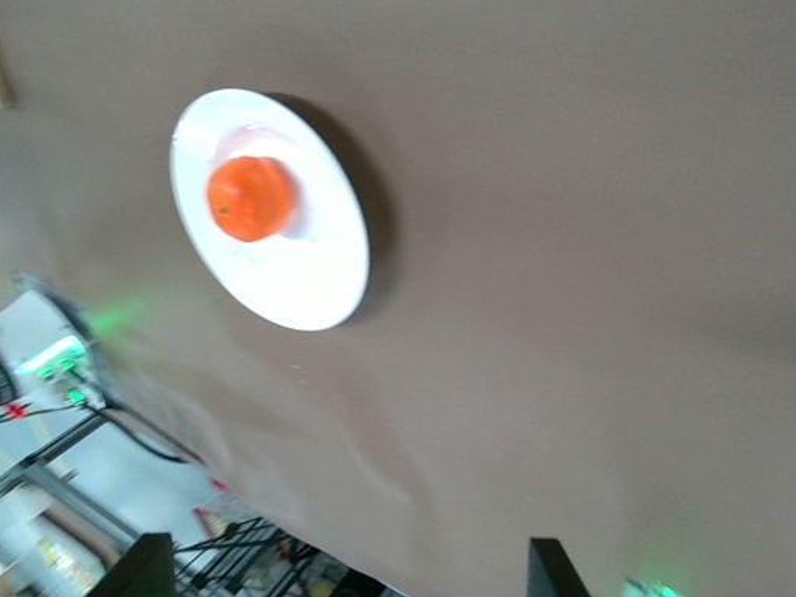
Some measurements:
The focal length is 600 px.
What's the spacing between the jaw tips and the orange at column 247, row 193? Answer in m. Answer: approximately 0.385m
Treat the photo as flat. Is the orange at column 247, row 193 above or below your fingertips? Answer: above
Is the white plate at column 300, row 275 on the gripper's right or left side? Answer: left
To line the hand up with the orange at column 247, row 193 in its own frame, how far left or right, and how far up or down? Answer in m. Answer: 0.106m to the left, 0.134m up
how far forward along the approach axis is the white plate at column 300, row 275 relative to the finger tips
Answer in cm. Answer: approximately 41.6cm
